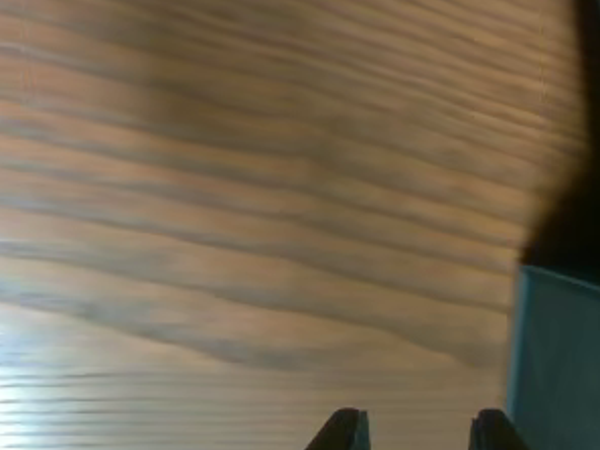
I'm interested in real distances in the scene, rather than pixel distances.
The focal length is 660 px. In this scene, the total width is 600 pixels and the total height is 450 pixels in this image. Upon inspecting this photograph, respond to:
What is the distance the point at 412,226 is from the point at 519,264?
1.94 inches

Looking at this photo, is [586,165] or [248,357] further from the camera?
[586,165]

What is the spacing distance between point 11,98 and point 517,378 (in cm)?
19.4

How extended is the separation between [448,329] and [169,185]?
4.38 inches

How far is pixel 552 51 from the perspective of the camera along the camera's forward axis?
0.23 meters

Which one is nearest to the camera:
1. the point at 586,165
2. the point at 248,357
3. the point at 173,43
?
the point at 173,43

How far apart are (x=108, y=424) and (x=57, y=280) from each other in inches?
1.84

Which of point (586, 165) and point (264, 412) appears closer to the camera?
point (264, 412)

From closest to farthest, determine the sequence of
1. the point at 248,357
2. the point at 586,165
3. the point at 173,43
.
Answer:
1. the point at 173,43
2. the point at 248,357
3. the point at 586,165

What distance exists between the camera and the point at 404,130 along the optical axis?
0.22 metres

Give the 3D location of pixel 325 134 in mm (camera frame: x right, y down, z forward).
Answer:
(9, -29, 216)

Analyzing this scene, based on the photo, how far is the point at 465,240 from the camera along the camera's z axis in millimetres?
236

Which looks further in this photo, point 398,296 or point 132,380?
point 398,296

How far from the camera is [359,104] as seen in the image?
0.22 m

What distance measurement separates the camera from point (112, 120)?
0.20 m

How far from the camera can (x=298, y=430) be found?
22.9cm

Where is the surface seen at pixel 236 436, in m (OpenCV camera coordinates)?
(-0.020, 0.069, 0.223)

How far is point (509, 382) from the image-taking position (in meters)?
0.25

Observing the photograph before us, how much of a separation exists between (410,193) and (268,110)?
5.7 cm

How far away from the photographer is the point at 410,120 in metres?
0.22

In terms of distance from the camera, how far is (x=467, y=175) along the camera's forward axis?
232mm

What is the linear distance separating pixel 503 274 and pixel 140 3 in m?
0.15

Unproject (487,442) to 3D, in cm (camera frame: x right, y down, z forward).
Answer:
(2.3, 2.7, 7.8)
